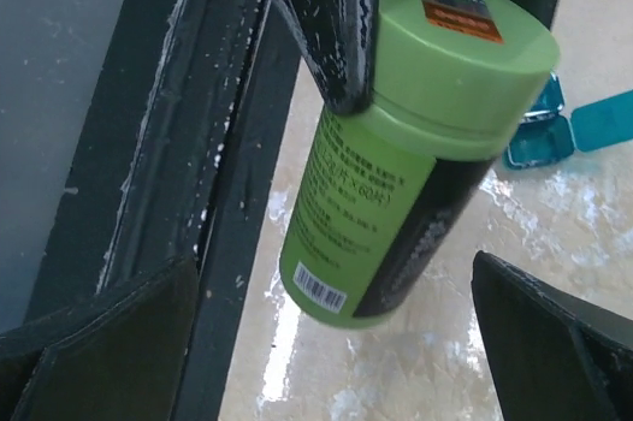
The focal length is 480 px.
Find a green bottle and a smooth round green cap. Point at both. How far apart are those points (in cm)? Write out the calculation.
Green bottle: at (466, 60), depth ≈ 9.3 cm
Smooth round green cap: at (455, 92), depth ≈ 9.6 cm
Gap across the image ≈ 0.5 cm
Depth gap = 9.6 − 9.3 = 0.3 cm
Distance = √(gap across the image² + depth gap²) = √(0.5² + 0.3²) = 0.6 cm
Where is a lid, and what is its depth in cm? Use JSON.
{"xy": [608, 122], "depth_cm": 27.4}
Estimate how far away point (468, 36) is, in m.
0.100
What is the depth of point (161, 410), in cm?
11.9
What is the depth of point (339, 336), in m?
0.306
